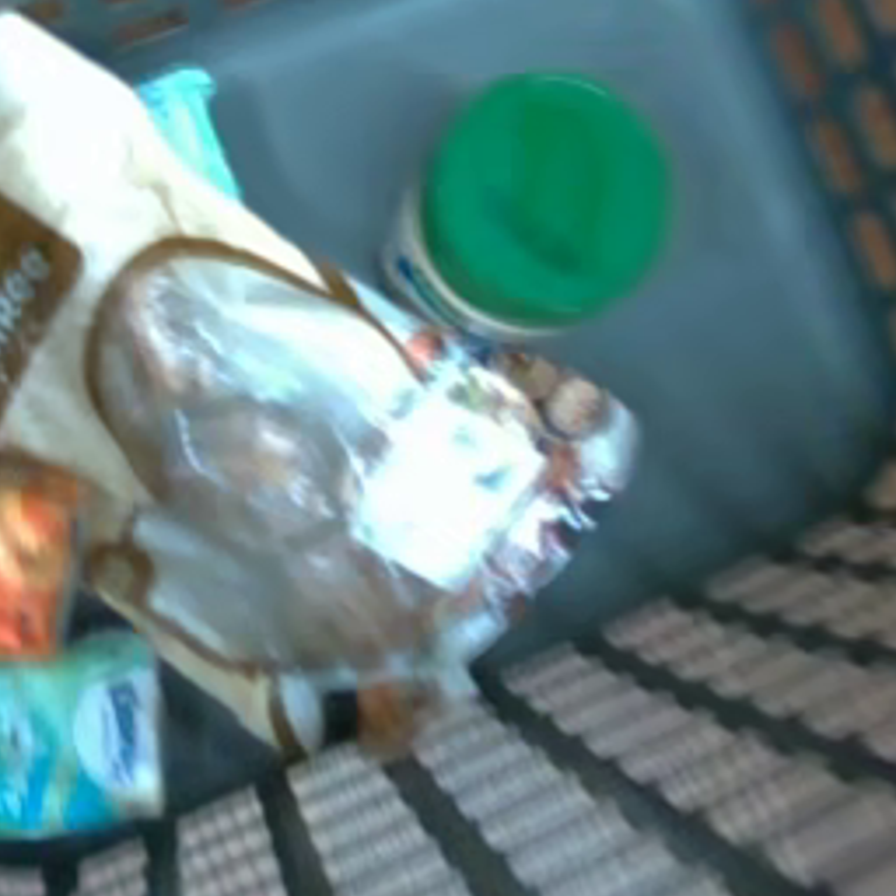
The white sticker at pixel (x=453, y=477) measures 4 centimetres across.
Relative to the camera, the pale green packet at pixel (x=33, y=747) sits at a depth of 33 centimetres.
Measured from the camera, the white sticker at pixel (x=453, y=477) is 34 centimetres away.
